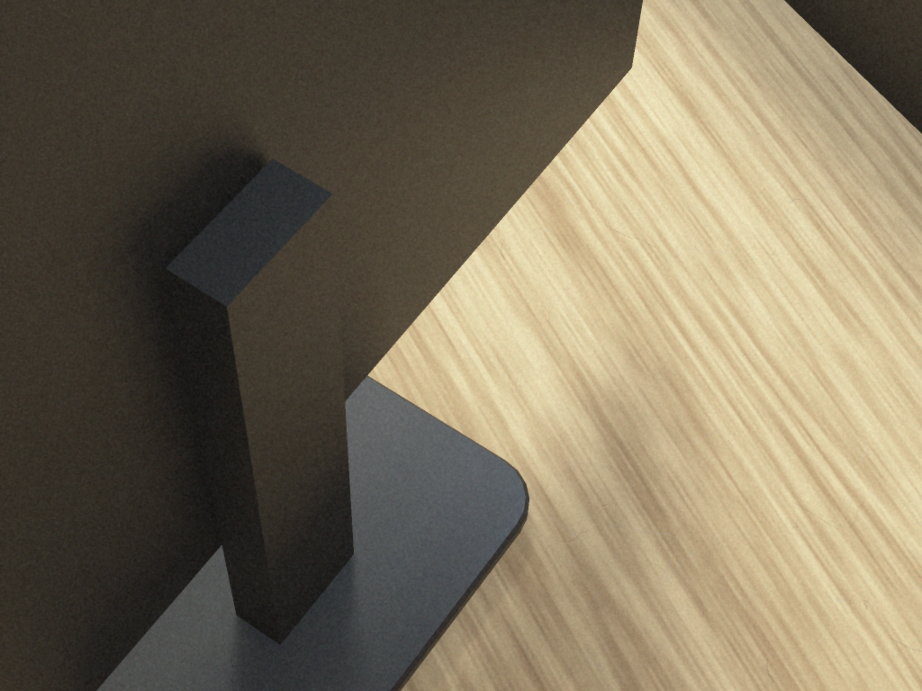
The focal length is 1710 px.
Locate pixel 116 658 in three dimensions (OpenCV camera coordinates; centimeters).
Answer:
(-13.7, 12.4, 67.8)

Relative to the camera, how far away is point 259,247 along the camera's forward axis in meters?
0.548

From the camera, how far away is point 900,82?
3.085ft

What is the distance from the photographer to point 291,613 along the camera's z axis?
0.752 meters

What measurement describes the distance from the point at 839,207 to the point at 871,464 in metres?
0.157

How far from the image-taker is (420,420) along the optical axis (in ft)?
2.712

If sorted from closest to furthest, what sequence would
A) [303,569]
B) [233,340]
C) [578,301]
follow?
[233,340] → [303,569] → [578,301]

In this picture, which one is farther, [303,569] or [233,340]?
[303,569]

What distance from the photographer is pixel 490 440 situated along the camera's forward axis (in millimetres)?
833

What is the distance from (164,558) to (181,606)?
4.31 inches

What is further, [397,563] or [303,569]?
[397,563]

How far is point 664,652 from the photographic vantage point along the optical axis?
0.776 m

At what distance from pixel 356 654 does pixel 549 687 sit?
0.288ft

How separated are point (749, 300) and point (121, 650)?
1.241 ft

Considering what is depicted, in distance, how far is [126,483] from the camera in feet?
1.979

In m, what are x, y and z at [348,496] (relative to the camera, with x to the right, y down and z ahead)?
(-0.048, 0.065, 0.737)

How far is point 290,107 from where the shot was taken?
563 mm

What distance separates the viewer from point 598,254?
0.896 meters

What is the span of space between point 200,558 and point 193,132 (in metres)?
0.240

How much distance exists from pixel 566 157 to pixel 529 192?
0.107 ft

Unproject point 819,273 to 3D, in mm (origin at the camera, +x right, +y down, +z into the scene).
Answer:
(187, -37, 893)

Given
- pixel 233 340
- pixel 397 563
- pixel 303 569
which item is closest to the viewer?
pixel 233 340

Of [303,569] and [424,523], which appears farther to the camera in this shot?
[424,523]
